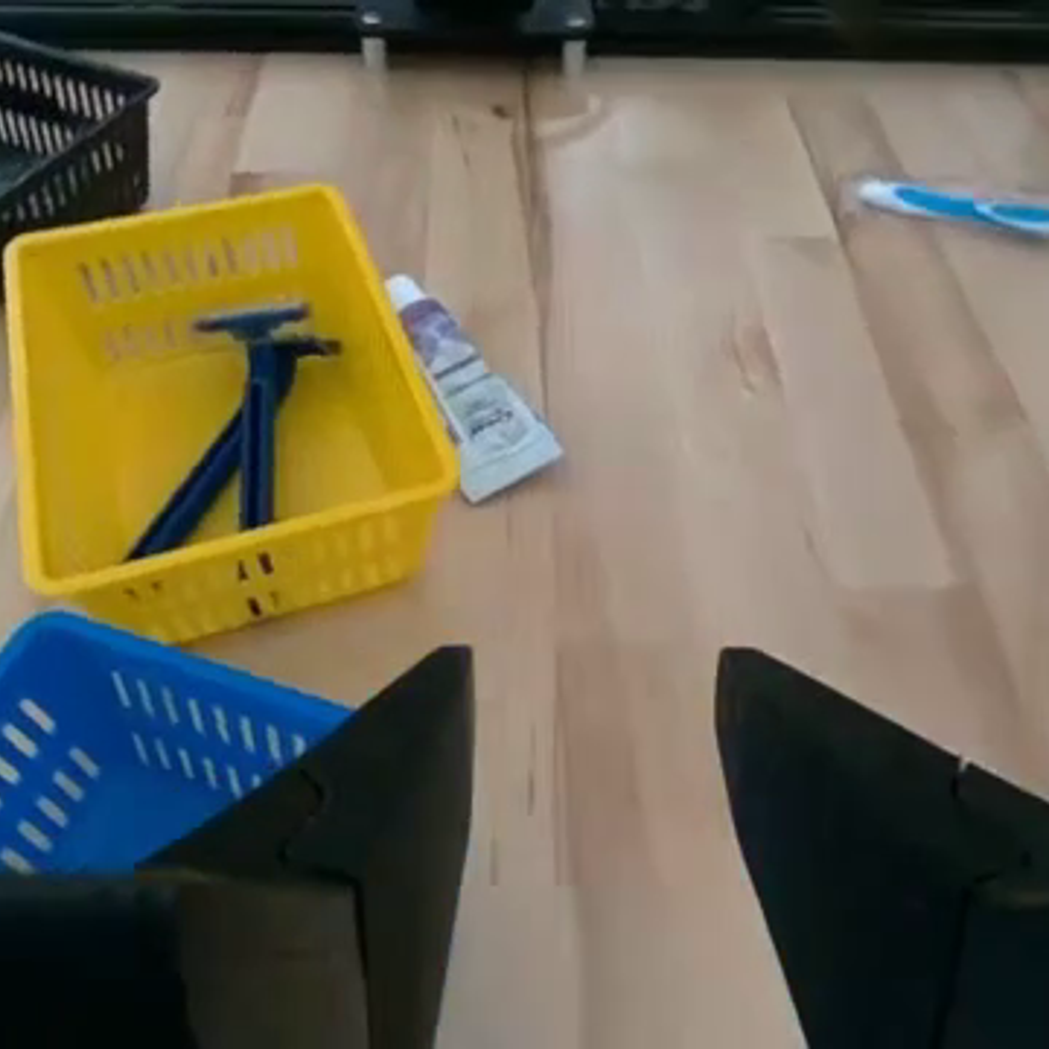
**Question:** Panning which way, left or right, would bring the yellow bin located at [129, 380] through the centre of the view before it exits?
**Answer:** left

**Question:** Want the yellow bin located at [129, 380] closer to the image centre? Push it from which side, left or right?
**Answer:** left

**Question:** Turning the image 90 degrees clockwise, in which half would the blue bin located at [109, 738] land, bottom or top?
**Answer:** top

